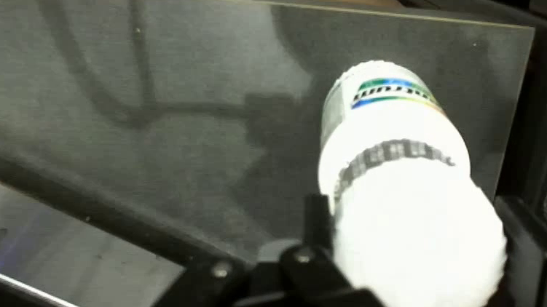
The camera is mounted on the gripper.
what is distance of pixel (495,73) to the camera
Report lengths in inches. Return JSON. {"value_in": 10}
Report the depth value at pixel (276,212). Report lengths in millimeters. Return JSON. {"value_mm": 297}
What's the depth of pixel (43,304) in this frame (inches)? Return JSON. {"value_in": 9}
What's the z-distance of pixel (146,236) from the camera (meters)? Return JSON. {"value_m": 0.31}
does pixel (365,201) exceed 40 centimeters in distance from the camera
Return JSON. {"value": false}
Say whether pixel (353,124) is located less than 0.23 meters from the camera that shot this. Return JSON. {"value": true}
